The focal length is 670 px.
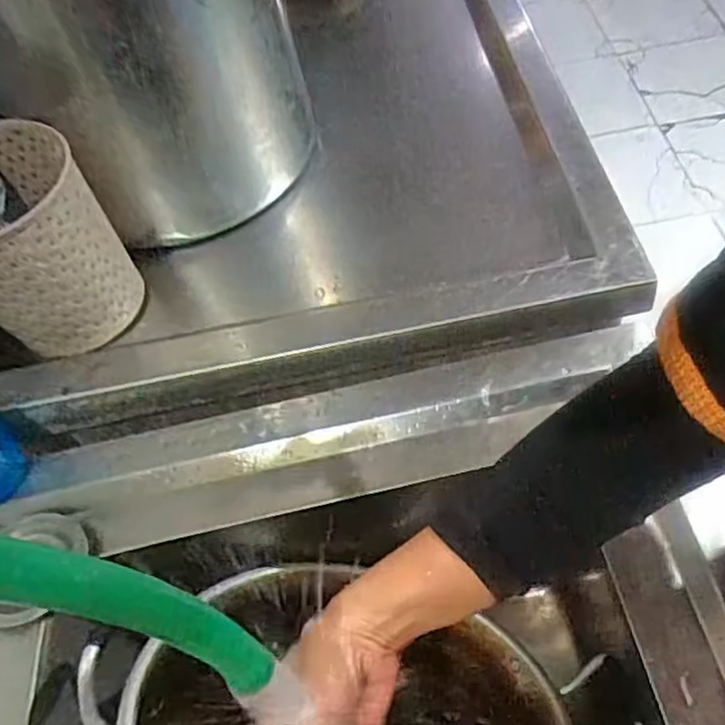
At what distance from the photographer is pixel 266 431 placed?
557 millimetres

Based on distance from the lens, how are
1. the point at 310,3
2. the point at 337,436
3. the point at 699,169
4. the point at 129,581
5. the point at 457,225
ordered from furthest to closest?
the point at 699,169 → the point at 310,3 → the point at 457,225 → the point at 337,436 → the point at 129,581

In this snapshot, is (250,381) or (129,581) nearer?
(129,581)

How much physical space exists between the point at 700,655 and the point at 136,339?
0.51 meters

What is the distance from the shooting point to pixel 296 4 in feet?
3.67

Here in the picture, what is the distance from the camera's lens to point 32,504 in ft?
1.85

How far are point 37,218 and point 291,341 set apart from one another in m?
0.19

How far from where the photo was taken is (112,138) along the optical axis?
0.62 meters

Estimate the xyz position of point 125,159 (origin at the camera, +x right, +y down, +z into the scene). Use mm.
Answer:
(-189, -166, 634)

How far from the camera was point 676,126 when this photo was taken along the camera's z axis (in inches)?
81.61

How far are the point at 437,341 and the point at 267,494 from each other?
0.19m

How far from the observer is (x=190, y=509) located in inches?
21.56

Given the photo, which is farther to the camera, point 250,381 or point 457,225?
point 457,225

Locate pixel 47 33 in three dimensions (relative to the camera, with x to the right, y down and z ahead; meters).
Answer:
(-0.215, -0.231, 0.557)

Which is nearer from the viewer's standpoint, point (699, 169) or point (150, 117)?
point (150, 117)

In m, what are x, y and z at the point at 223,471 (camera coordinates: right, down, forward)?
(-0.103, 0.090, 0.554)

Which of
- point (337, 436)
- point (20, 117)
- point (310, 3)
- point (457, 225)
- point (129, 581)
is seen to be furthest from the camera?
point (310, 3)

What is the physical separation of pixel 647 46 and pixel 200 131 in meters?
2.34

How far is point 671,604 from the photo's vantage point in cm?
40.9

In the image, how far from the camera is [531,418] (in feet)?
1.73

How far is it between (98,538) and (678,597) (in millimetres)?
431

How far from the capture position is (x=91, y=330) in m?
0.62

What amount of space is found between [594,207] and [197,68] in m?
0.35
